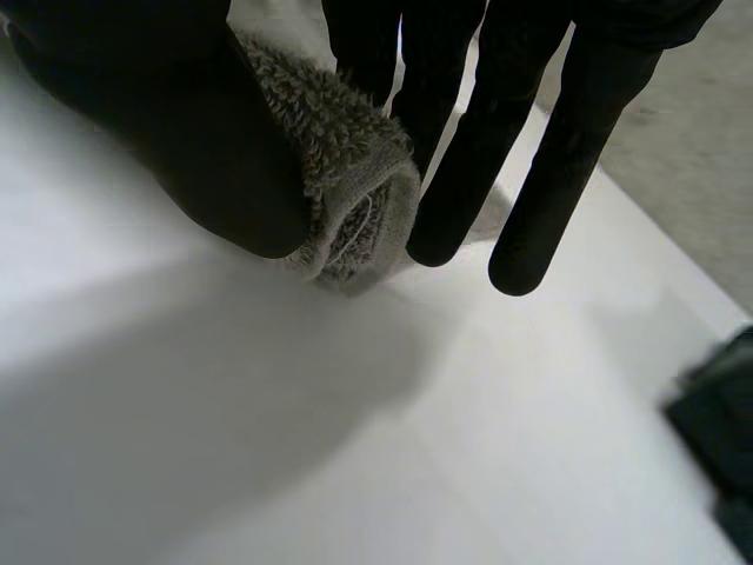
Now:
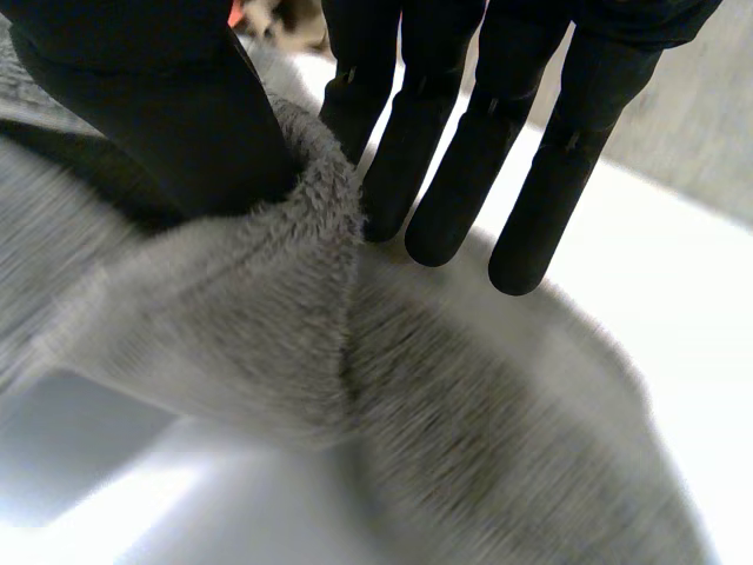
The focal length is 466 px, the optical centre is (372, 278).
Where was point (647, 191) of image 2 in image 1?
[617, 197]
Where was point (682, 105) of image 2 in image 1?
[674, 128]
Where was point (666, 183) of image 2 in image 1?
[636, 196]
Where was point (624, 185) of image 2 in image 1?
[598, 185]
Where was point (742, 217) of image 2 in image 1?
[688, 245]
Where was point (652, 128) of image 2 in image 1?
[641, 142]
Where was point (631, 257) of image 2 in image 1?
[578, 244]
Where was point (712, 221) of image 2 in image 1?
[661, 241]
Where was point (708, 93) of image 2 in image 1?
[699, 125]
